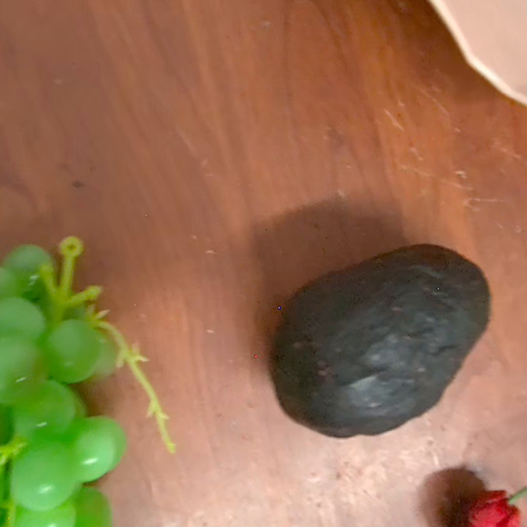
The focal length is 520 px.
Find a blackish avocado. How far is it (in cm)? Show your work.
Position in the image: (379, 333)
Endpoints: (274, 383), (489, 304)
Apparent size = sqrt((489 - 274)^2 + (383 - 304)^2) = 229 px
Real size ≈ 8.3 cm
Distance = focal length * real size / apparent size = 520 * 8.3 / 229 = 18.8 cm
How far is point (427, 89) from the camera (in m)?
0.227
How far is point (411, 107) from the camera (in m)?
0.226
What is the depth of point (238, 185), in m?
0.214
